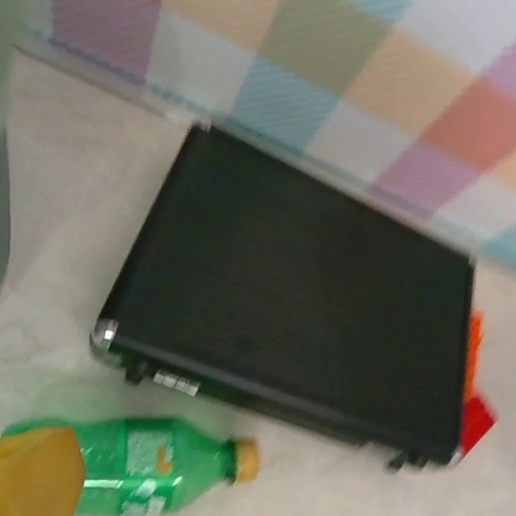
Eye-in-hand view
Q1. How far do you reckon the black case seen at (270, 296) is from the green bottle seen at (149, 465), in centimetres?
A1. Around 14.1 centimeters

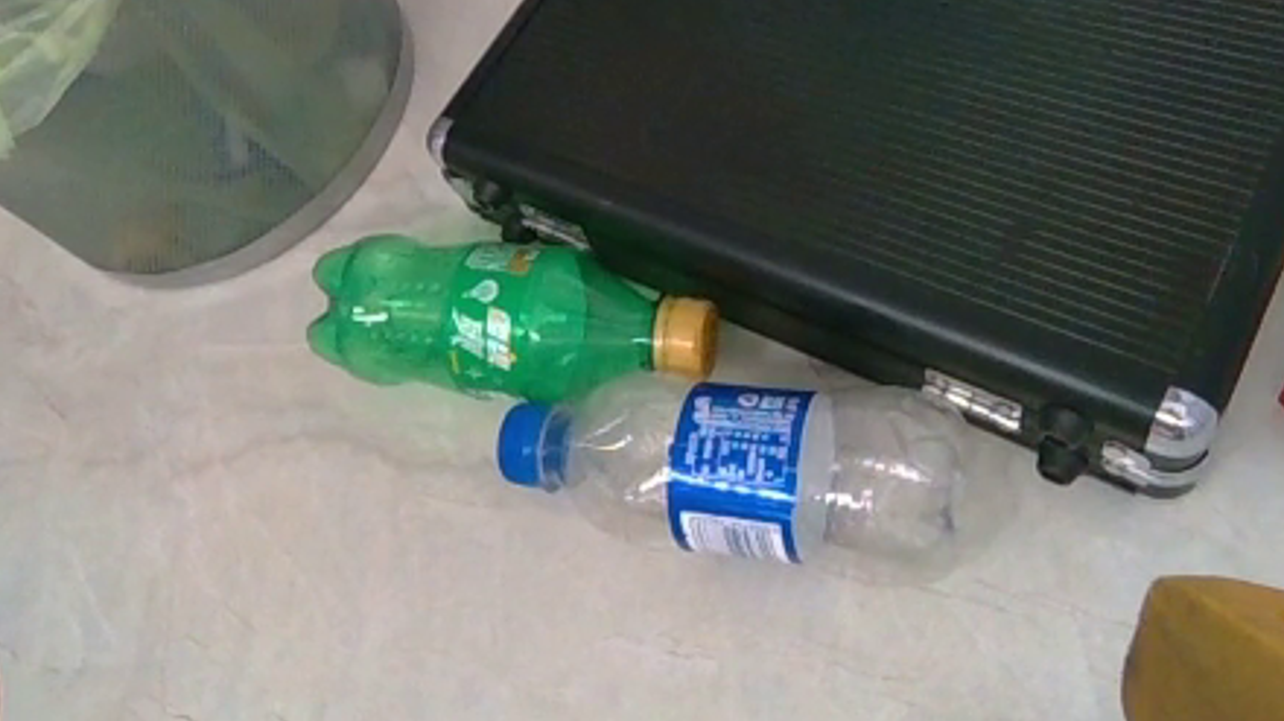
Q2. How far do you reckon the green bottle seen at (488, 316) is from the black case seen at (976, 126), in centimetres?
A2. Around 18.2 centimeters

